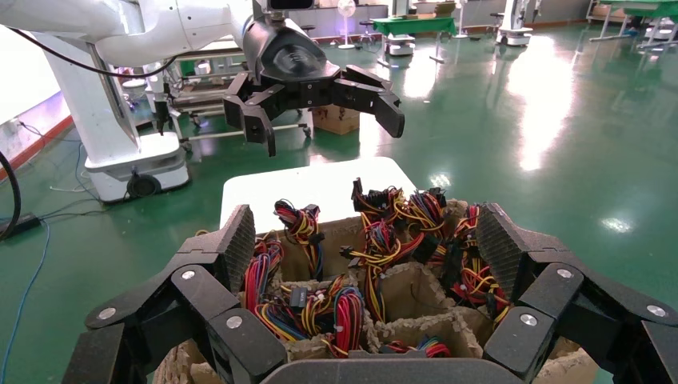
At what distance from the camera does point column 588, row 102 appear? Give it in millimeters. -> That's 3595 millimeters.
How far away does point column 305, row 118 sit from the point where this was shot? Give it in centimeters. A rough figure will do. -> Approximately 327 centimeters.
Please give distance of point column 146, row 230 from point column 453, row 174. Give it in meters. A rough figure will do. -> Best guess: 2.01 meters.
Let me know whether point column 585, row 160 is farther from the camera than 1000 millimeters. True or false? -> true
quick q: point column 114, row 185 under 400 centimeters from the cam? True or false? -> true
